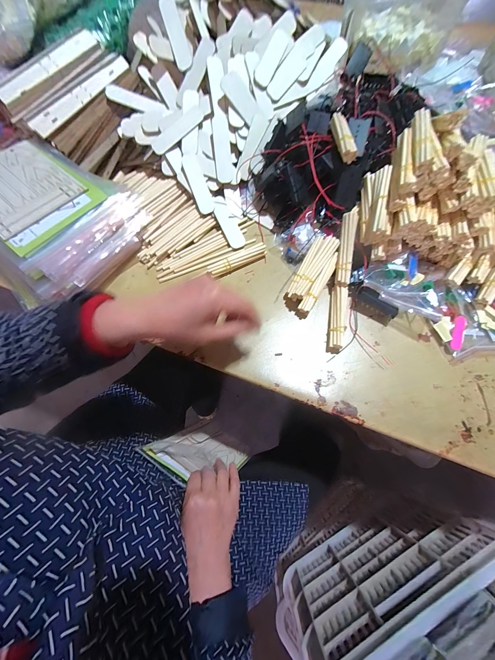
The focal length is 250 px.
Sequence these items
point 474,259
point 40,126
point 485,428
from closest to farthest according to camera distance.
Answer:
point 485,428 → point 474,259 → point 40,126

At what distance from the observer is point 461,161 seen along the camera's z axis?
313 mm

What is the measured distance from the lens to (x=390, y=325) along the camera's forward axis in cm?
37.3

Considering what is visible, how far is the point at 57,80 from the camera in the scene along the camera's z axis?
16.33 inches

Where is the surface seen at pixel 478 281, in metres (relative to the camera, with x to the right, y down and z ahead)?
(0.331, -0.070, 0.360)

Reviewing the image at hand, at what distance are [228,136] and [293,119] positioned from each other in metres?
0.111

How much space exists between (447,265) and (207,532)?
0.505 m

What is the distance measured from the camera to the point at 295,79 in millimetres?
448

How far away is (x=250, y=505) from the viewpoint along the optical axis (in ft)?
1.440

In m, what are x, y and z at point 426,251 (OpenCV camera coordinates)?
(0.276, -0.121, 0.386)

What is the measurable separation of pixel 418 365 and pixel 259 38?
589 mm

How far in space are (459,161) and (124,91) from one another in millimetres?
533

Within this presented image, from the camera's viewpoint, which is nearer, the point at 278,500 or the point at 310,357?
the point at 310,357

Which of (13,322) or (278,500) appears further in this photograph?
(278,500)

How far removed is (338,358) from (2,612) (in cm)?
35.9

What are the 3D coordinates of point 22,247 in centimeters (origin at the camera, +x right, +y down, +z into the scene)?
(-29.3, -10.7, 32.7)

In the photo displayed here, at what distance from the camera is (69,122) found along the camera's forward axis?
41.6 centimetres

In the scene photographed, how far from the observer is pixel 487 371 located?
342 mm

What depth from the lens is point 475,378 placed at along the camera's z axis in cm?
34.0

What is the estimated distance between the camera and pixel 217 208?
0.443 m

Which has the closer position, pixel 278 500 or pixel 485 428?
pixel 485 428

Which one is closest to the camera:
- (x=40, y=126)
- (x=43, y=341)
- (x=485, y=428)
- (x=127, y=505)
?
(x=127, y=505)

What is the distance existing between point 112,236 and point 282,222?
271mm
